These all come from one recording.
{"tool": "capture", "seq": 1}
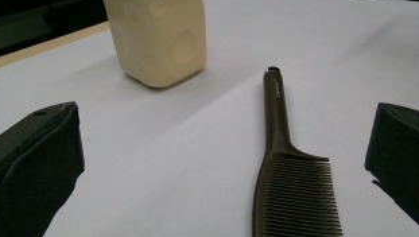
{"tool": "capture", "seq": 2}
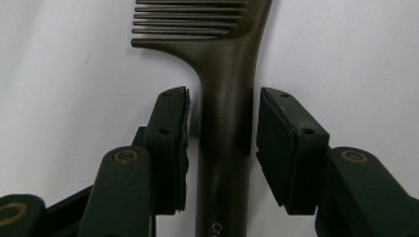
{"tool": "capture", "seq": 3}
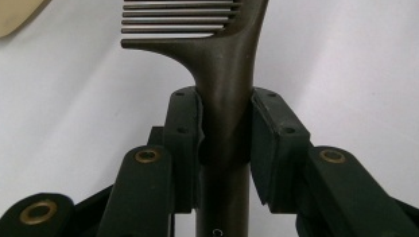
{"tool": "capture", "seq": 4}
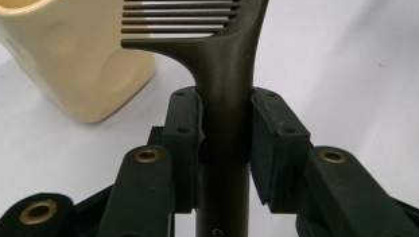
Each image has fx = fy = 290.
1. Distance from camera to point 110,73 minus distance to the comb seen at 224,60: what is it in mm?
About 107 mm.
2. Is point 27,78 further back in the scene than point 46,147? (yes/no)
Yes.
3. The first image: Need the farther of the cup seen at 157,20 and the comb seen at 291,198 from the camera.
The cup is the more distant one.
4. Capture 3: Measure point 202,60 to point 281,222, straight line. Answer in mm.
It comes to 101 mm.
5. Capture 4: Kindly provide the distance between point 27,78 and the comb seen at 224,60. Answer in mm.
Roughly 233 mm.
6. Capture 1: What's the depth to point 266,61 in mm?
It's about 353 mm away.
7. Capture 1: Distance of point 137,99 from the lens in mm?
It's about 296 mm away.
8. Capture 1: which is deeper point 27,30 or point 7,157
The farther one is point 27,30.
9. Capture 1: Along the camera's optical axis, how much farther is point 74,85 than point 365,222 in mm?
145 mm, approximately.
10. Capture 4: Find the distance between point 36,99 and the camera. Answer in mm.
241 mm, roughly.
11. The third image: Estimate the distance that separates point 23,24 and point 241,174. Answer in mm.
That's roughly 157 mm.
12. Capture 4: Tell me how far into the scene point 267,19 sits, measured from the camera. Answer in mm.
Estimated at 288 mm.
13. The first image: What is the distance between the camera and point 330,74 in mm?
About 321 mm.
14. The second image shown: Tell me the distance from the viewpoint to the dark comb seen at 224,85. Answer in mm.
Close to 93 mm.
